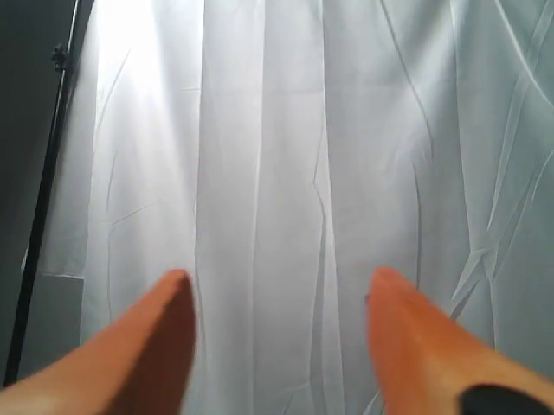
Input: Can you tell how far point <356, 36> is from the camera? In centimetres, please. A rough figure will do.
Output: Approximately 82 centimetres.
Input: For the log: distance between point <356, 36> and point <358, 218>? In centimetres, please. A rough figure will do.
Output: About 35 centimetres, straight-line.
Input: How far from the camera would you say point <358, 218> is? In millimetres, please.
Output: I'd estimate 781 millimetres.
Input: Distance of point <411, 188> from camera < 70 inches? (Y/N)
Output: Y.
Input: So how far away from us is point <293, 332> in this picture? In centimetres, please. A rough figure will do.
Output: I'd estimate 74 centimetres.
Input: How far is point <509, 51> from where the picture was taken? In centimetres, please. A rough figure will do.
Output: I'd say 79 centimetres.
